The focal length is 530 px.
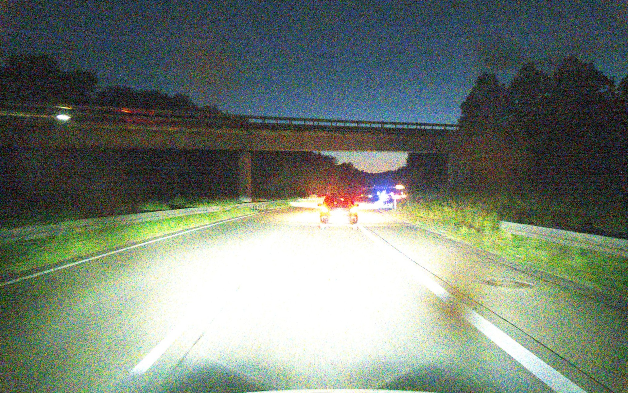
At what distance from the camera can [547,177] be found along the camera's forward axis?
26.0m

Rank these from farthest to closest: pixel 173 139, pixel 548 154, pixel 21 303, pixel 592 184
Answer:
pixel 173 139 → pixel 548 154 → pixel 592 184 → pixel 21 303

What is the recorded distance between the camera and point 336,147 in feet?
160

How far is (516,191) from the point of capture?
99.2ft

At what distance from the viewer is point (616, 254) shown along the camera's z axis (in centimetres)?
1019

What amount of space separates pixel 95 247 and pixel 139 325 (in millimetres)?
7900

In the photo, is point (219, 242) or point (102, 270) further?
point (219, 242)

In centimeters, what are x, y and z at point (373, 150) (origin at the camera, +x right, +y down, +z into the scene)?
(534, -400, 5170)

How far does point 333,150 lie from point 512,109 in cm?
2769

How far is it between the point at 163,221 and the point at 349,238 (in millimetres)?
7329

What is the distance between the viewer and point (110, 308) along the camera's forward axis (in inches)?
272

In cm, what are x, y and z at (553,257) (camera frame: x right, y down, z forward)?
(506, 131, 1141)

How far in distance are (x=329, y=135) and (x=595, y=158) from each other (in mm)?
25903

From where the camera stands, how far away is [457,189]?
50100 mm

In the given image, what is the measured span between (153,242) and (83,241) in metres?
3.28

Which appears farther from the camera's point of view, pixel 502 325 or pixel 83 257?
pixel 83 257

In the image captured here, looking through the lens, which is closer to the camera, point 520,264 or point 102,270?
point 102,270

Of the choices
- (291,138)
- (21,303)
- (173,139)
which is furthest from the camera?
(291,138)

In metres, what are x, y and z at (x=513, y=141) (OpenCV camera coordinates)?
(13.84, -3.53, 37.64)

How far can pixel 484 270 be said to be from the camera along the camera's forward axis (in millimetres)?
11121

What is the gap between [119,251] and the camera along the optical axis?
13456 mm

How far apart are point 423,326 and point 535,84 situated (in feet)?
215

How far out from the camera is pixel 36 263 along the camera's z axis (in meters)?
10.5
